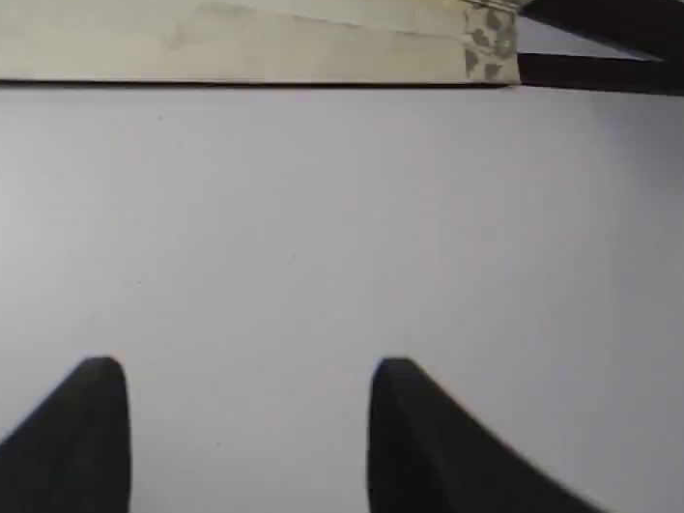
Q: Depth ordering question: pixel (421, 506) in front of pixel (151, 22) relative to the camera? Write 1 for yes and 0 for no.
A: 1
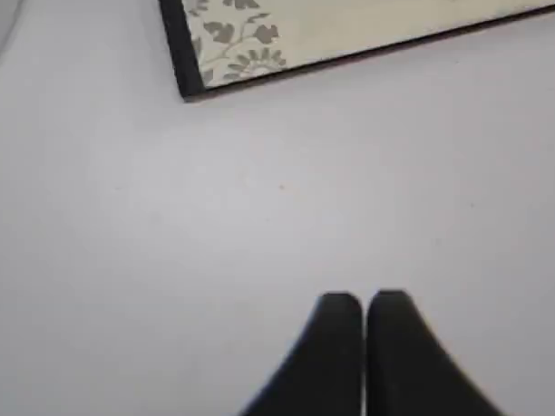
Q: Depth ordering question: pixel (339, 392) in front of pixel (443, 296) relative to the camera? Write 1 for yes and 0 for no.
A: 1
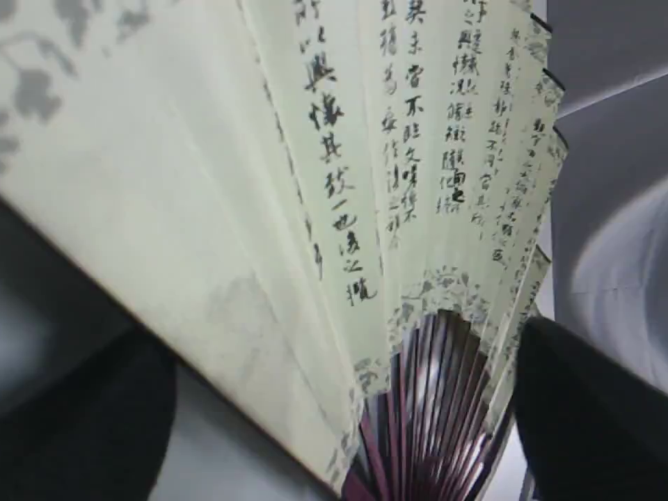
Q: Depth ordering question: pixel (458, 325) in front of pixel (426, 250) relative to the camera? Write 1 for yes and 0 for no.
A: 0
